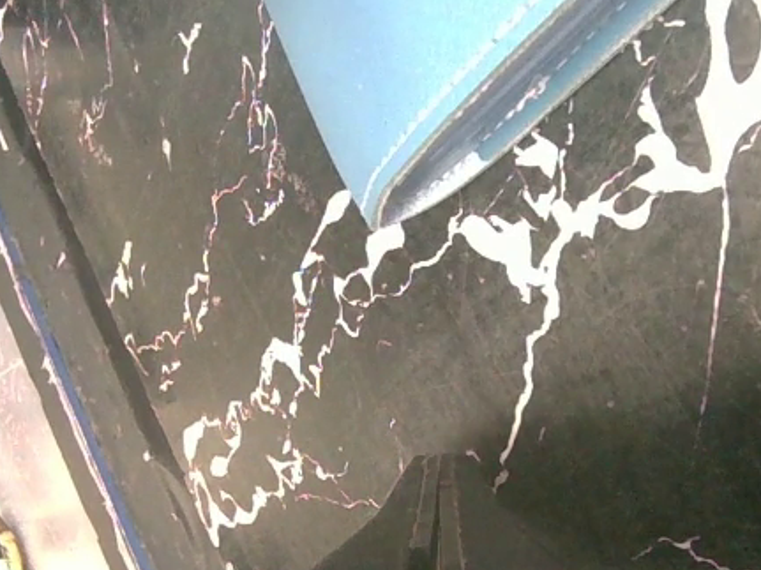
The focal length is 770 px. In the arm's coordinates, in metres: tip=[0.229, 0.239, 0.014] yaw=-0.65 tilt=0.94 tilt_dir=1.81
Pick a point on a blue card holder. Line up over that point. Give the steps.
Blue card holder: at (447, 36)
Where the gripper would land: (462, 460)
Offset right in the picture: about 0.023 m
Offset up in the picture: about 0.075 m
Picture right, in the arm's axes = (cos(yaw), sin(yaw)) = (cos(-0.65), sin(-0.65)) = (0.796, -0.605)
Picture up, in the arm's axes = (-sin(yaw), cos(yaw)) = (0.605, 0.796)
Move = offset right * picture right + offset up * picture up = 0.023 * (0.796, -0.605) + 0.075 * (0.605, 0.796) = (0.064, 0.046) m
New position = tip + move = (0.229, 0.239) + (0.064, 0.046) = (0.293, 0.285) m
Length of the move = sqrt(0.064^2 + 0.046^2) = 0.079 m
Already lined up (within 0.02 m)? 0.079 >= 0.02, so no
